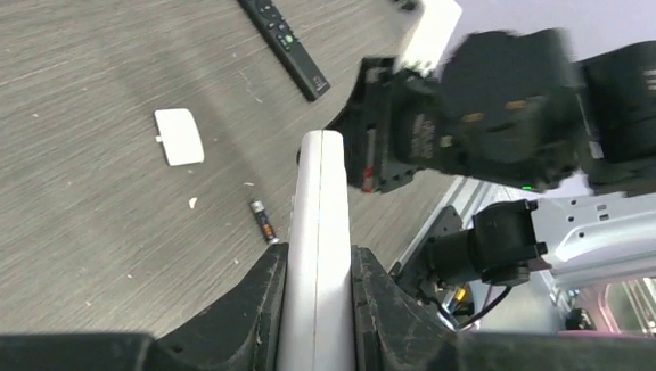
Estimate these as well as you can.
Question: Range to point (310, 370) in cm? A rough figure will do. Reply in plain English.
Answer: The camera is 9 centimeters from point (310, 370).

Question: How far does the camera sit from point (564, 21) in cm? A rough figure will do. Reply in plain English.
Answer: It's roughly 71 centimeters from the lens.

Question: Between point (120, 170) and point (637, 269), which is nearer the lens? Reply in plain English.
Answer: It's point (120, 170).

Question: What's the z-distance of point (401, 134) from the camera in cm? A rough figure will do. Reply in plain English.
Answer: The camera is 35 centimeters from point (401, 134).

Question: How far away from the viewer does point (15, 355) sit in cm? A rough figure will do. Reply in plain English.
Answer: Its depth is about 3 centimeters.

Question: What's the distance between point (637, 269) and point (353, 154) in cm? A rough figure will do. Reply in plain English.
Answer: It comes to 60 centimeters.

